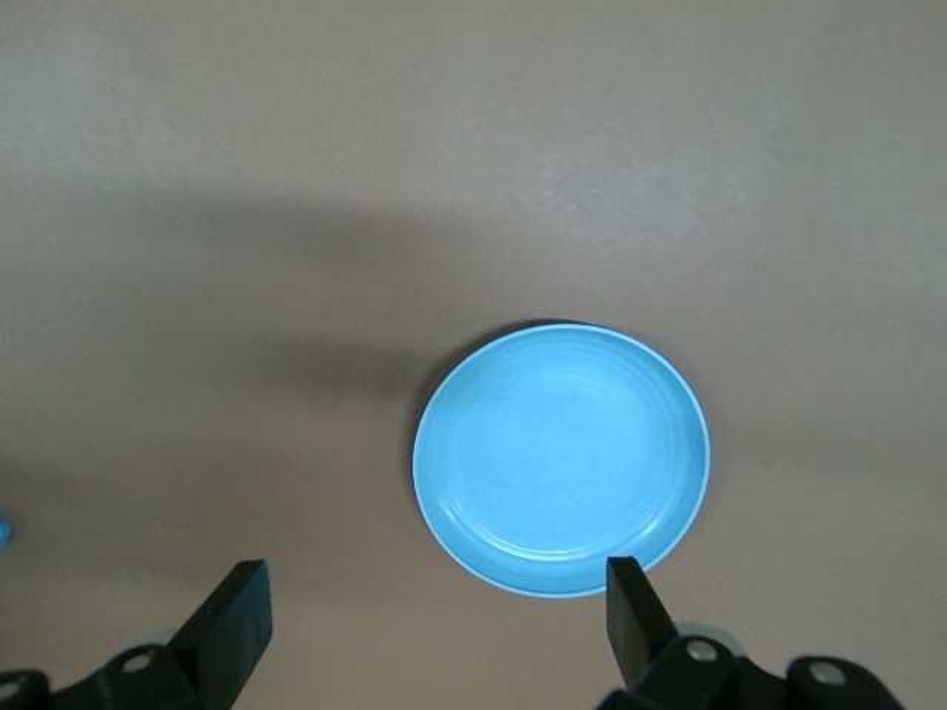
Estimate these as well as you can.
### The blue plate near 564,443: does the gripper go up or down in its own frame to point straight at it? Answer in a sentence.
In the gripper's own frame, pointing straight at the blue plate near 564,443 requires the gripper to move down.

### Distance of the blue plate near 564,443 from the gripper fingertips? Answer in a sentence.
The blue plate near 564,443 is located 24.2cm from the end effector's fingertips.

